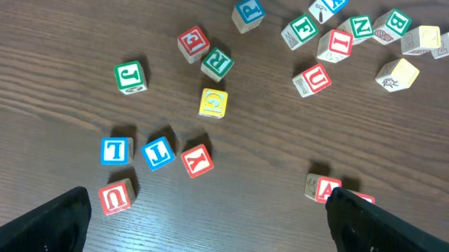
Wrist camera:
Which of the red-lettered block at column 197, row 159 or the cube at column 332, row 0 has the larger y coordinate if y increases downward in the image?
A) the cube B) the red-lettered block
B
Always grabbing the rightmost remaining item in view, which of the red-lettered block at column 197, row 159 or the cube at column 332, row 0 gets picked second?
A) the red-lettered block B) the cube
A
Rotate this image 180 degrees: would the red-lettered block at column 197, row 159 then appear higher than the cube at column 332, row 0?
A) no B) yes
B
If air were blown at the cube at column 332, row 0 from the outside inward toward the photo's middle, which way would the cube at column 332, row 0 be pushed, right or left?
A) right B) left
B
